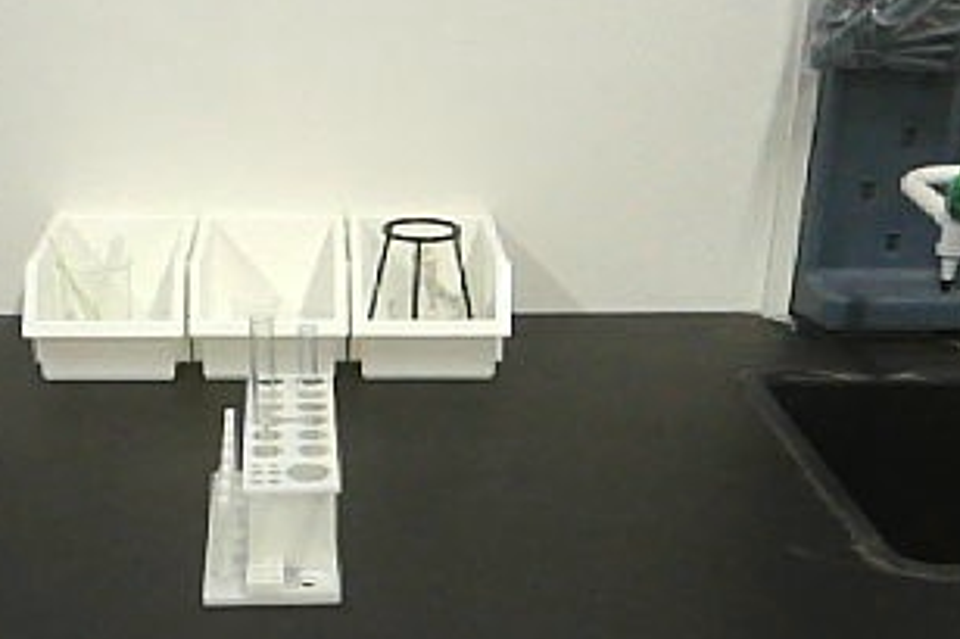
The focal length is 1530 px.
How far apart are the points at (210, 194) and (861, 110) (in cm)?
68.2
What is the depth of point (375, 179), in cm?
163.1
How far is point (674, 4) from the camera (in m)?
1.565
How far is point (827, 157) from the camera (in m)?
1.600
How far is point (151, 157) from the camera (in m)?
1.624
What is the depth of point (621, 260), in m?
1.661
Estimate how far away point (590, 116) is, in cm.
160.2
